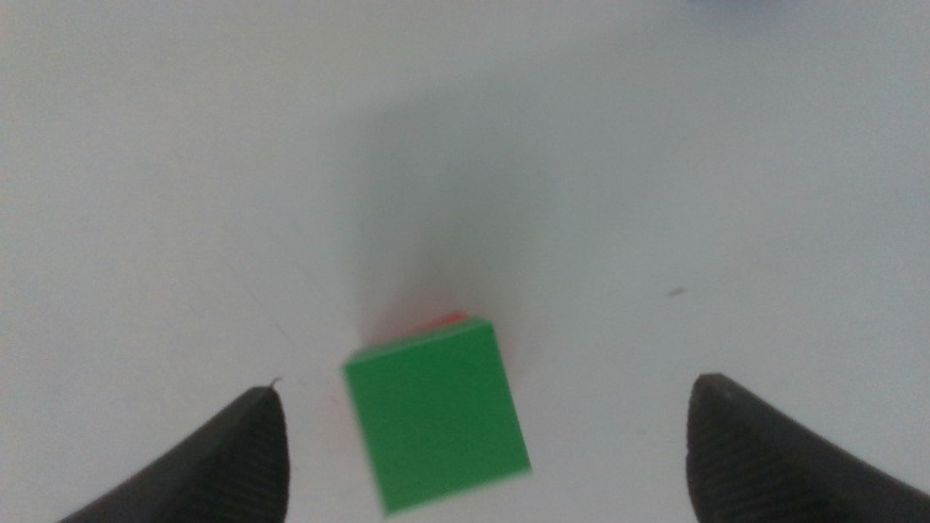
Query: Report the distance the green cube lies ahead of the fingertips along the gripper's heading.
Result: 72 mm
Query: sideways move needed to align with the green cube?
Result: left 14 mm
